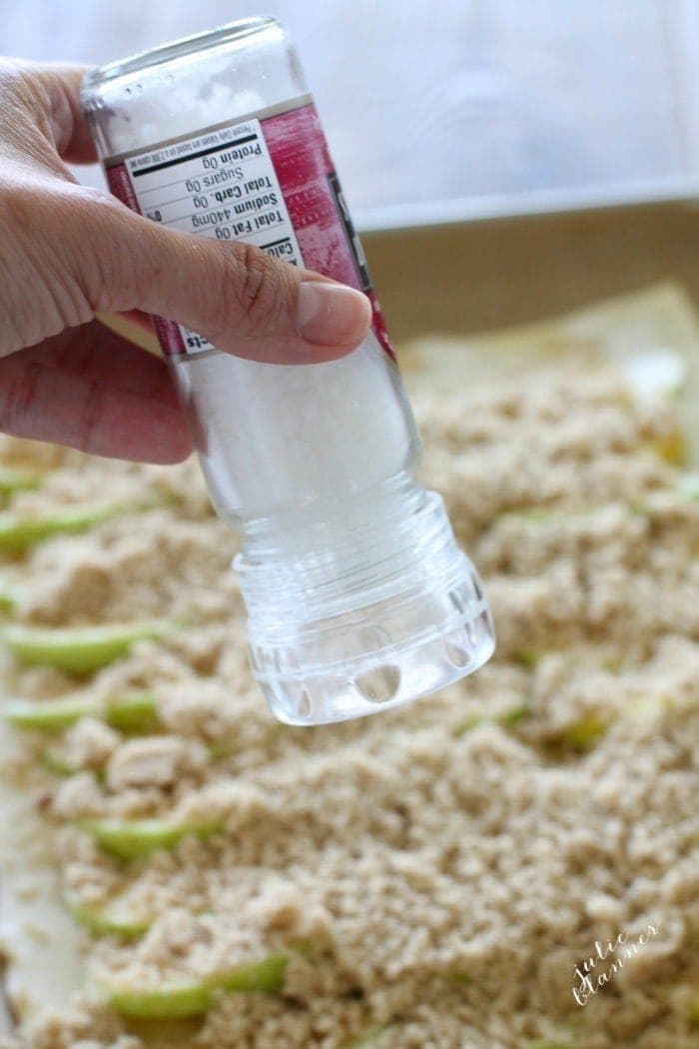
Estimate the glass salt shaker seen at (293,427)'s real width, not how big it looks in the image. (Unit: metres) Around 0.040 m across.
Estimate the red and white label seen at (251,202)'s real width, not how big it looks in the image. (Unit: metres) Around 0.047 m across.
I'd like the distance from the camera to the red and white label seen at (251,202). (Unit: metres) The depth is 0.348 m.
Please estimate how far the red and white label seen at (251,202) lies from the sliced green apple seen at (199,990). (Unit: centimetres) It comes to 17.2 cm.
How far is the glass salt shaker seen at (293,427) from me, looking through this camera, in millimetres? Depth: 358 mm.
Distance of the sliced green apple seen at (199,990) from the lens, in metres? 0.410 m.
